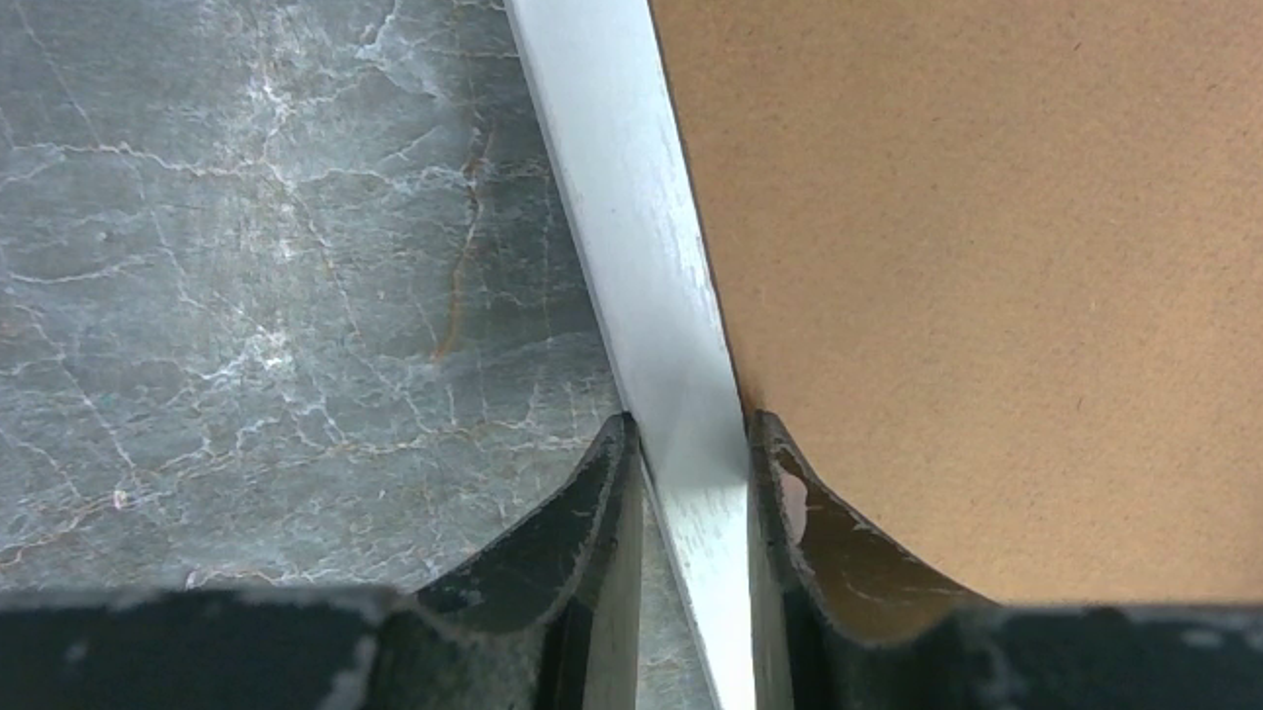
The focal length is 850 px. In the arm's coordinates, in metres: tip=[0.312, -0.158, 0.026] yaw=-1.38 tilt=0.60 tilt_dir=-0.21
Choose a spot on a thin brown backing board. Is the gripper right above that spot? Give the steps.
Thin brown backing board: at (1099, 100)
Spot straight below the gripper: (689, 423)
Offset right in the picture ≈ 0.073 m
Offset up in the picture ≈ 0.056 m
Picture right, in the arm's axes = (cos(yaw), sin(yaw)) = (cos(-1.38), sin(-1.38)) = (0.190, -0.982)
Picture up, in the arm's axes = (-sin(yaw), cos(yaw)) = (0.982, 0.190)
Move = offset right × picture right + offset up × picture up = 0.073 × (0.190, -0.982) + 0.056 × (0.982, 0.190) = (0.069, -0.061) m
Target = tip + move = (0.312, -0.158) + (0.069, -0.061) = (0.381, -0.219) m
Length of the move = √(0.069² + (-0.061)²) = 0.092 m
Lined up (within 0.02 m)? 0.092 ≥ 0.02, so no
